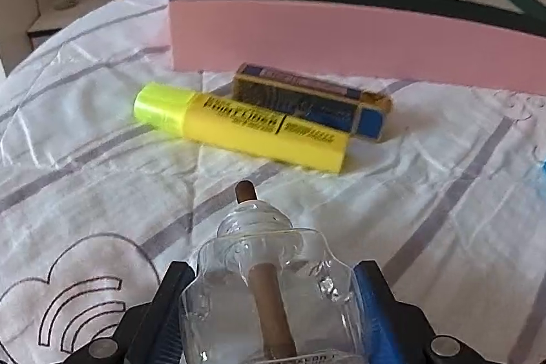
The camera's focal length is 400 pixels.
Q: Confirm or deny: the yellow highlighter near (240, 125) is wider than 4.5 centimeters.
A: No
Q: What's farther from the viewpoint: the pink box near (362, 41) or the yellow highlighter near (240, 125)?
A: The pink box
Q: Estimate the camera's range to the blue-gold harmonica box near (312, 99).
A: 18.7 centimeters
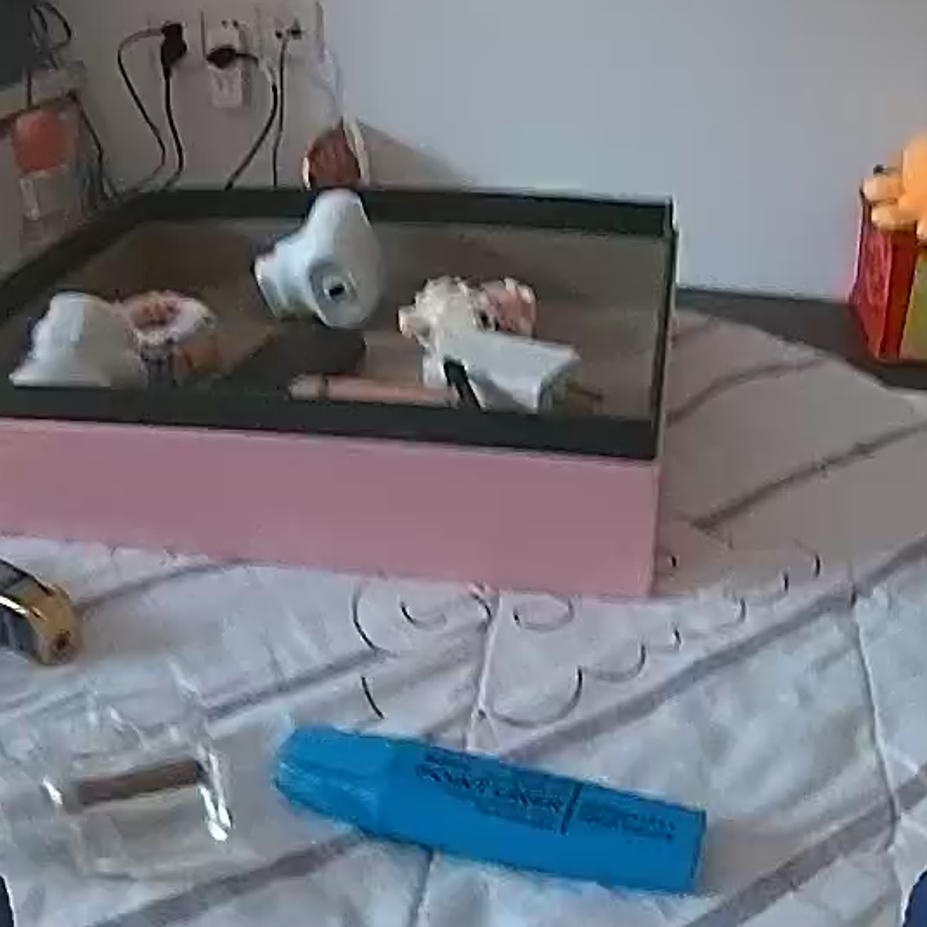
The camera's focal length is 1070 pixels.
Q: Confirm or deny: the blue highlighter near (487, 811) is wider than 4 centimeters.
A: No
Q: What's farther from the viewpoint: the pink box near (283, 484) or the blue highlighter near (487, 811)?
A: The pink box
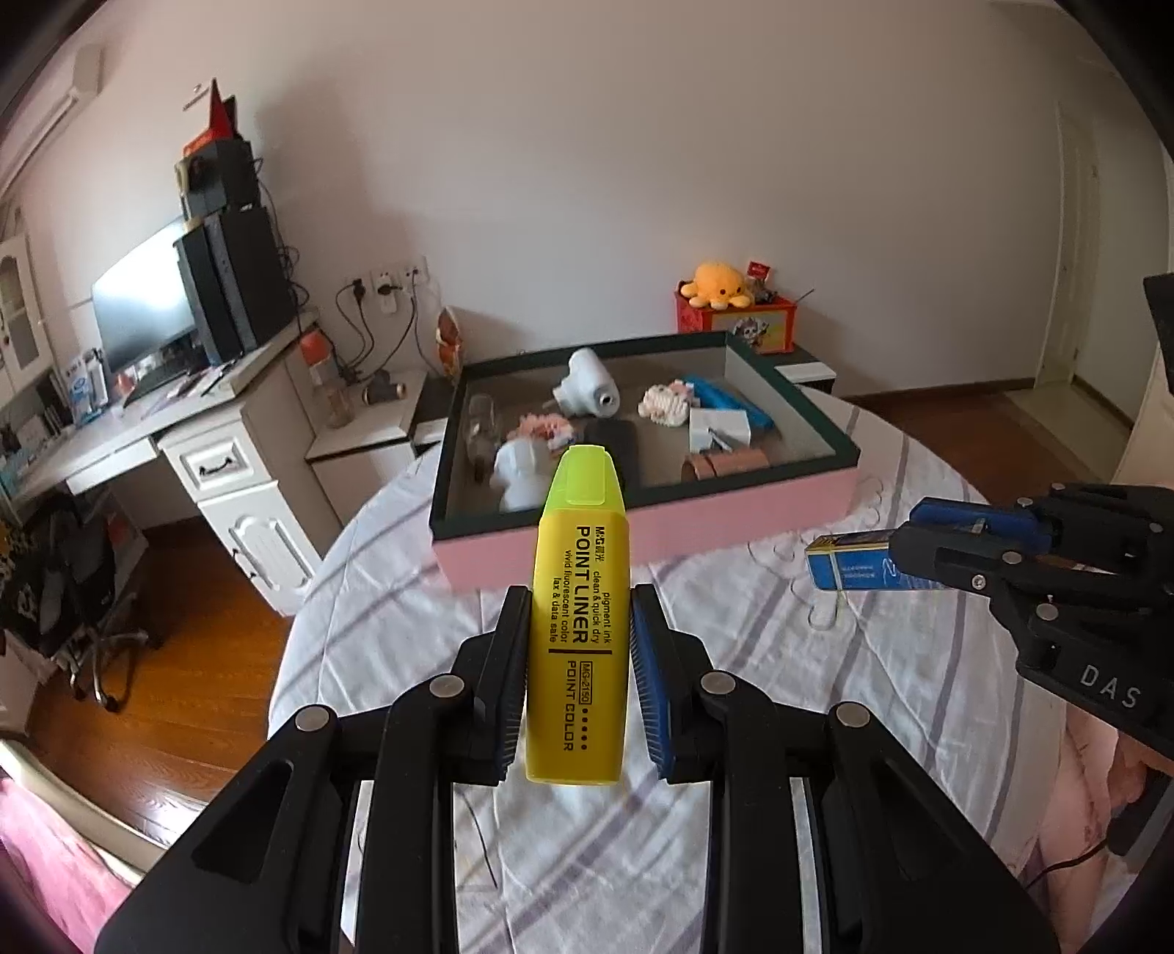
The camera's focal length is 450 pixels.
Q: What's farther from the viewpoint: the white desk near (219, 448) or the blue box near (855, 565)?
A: The white desk
